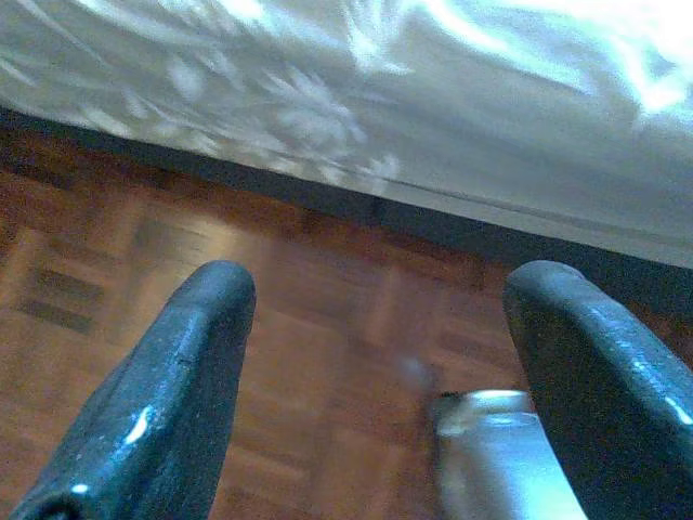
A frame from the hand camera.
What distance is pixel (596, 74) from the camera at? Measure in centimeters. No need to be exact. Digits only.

25

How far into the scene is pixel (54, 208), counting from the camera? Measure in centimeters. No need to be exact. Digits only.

84

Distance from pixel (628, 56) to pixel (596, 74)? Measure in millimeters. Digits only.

17

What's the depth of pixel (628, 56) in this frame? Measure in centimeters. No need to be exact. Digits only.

24

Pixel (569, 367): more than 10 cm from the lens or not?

no

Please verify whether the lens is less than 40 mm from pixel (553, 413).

no

